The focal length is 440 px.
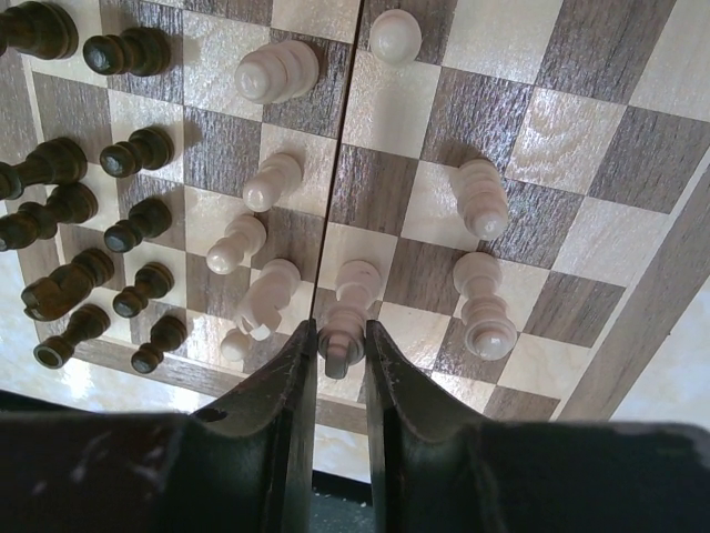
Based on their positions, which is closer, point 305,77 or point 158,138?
point 305,77

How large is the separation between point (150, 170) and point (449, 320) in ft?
0.436

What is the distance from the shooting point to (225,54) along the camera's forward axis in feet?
0.479

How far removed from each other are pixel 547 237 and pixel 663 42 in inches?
2.64

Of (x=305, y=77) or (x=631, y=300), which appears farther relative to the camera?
(x=631, y=300)

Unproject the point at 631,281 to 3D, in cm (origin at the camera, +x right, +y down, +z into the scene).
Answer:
(10.5, 0.4, 16.4)

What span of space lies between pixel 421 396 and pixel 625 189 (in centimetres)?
11.5

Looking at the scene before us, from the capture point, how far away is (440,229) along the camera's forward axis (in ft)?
0.540

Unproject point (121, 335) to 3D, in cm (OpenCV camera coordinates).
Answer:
(-11.8, 3.3, 21.8)

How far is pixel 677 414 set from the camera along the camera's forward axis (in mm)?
221

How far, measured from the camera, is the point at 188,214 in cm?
17.8

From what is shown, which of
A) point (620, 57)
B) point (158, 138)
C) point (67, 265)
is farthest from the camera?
point (67, 265)

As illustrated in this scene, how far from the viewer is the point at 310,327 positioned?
0.433ft

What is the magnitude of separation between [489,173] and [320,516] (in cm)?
27.2

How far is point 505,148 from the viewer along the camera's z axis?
0.483ft

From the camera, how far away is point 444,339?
0.620 feet

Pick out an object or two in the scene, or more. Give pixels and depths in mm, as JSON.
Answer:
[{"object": "board", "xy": [577, 124], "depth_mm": 140}]

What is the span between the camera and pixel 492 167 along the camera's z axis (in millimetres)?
147
